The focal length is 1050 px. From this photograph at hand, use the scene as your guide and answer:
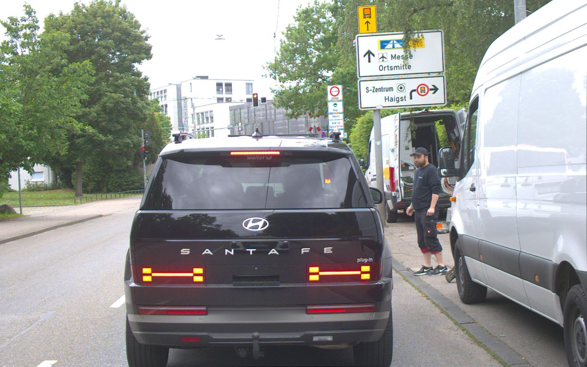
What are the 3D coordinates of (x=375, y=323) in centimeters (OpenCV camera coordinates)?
(54, 92, 675)

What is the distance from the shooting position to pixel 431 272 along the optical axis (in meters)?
13.8

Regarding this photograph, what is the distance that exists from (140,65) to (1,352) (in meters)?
54.3

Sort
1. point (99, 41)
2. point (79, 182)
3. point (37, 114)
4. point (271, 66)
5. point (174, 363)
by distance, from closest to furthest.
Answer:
point (174, 363) < point (37, 114) < point (99, 41) < point (271, 66) < point (79, 182)

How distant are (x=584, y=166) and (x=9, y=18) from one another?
3219 centimetres

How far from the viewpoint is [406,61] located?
24.0 meters

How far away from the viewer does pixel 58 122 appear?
3757 centimetres

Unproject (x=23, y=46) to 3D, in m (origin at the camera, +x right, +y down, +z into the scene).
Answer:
(-9.29, -4.60, 36.36)

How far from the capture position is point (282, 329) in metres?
6.68

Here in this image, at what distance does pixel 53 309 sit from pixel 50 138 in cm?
2639

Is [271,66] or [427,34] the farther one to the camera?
[271,66]

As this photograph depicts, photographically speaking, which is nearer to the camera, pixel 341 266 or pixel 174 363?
pixel 341 266

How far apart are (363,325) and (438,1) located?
20.5 m

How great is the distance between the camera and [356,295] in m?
6.72

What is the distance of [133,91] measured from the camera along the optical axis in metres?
59.6

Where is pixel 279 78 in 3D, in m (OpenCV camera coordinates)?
(-0.75, -6.16, 64.05)

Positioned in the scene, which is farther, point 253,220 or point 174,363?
point 174,363

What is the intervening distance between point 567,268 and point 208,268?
7.54ft

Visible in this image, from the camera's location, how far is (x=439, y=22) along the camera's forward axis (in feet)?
86.5

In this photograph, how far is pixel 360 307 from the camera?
22.2ft

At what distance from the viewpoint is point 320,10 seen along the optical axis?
209ft

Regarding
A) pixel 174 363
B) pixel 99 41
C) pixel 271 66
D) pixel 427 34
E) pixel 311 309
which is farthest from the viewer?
pixel 271 66

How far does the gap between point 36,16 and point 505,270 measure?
29510 mm
